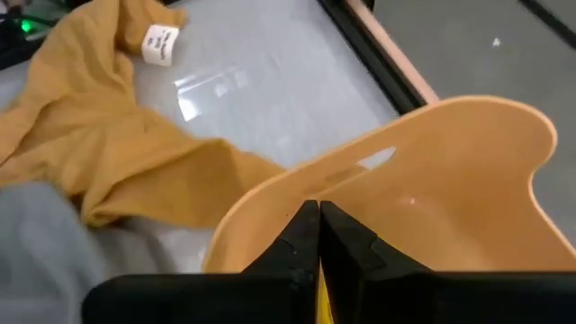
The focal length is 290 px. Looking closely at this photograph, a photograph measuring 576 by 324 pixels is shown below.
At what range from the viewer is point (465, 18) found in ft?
4.56

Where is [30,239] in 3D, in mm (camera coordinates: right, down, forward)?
(-207, 61, 229)

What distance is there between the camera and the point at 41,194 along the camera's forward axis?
22.8 cm

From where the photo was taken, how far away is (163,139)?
0.23 meters

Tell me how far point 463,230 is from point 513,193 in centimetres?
5.5

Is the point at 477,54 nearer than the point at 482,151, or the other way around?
the point at 482,151

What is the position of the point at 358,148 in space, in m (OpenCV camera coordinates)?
(0.034, -0.007, 0.149)

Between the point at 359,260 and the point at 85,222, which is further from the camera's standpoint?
the point at 85,222

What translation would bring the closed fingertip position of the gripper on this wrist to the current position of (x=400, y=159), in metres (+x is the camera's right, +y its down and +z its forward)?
(0.059, -0.021, 0.076)

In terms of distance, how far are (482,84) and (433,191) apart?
130.1 centimetres

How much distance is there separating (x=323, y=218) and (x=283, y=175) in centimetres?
5.2

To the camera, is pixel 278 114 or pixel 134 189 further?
pixel 278 114

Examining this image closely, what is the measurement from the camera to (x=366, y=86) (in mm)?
298

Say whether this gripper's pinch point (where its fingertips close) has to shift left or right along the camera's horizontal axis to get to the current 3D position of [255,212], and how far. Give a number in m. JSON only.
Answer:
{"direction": "left", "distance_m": 0.029}

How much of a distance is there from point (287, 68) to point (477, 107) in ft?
0.69

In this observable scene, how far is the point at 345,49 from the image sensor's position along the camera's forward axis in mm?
319

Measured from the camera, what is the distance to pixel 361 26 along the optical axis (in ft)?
1.02

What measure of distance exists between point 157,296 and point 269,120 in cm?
26.7

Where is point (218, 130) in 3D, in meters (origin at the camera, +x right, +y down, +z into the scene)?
(-0.075, -0.033, 0.296)

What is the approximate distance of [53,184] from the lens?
232 mm

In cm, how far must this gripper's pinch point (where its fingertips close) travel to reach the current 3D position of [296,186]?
4.4

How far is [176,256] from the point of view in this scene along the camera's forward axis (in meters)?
0.25

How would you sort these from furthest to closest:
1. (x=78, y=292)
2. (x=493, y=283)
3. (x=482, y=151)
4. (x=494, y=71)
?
(x=494, y=71) > (x=78, y=292) > (x=482, y=151) > (x=493, y=283)

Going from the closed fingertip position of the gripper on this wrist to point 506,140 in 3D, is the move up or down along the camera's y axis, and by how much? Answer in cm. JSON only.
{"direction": "up", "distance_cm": 3.1}

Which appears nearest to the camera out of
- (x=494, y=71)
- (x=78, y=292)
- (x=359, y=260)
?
(x=359, y=260)

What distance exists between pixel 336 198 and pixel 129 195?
0.523 feet

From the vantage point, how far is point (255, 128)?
29.3 cm
